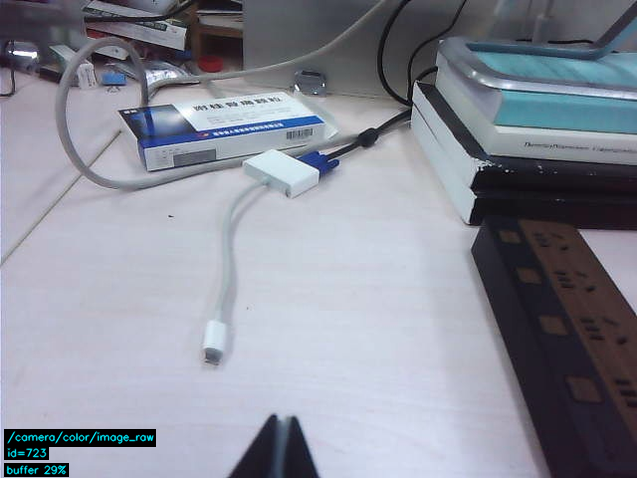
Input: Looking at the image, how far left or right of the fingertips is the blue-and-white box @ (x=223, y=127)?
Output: left 3.8in
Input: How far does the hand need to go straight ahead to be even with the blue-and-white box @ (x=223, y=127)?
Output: 14.8in
